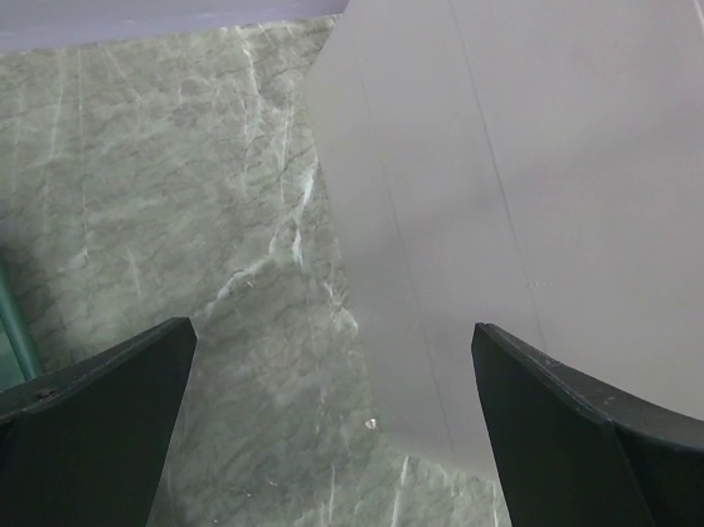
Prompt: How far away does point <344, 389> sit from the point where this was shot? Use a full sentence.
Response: Point <344, 389> is at a depth of 12.0 inches.

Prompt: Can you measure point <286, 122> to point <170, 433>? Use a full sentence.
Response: The vector from point <286, 122> to point <170, 433> has a length of 9.4 inches.

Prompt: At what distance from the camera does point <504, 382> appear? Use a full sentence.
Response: The z-distance from the camera to point <504, 382> is 4.7 inches.

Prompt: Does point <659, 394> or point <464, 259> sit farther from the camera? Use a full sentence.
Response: In terms of distance to the camera, between point <659, 394> and point <464, 259> the larger belongs to point <464, 259>.

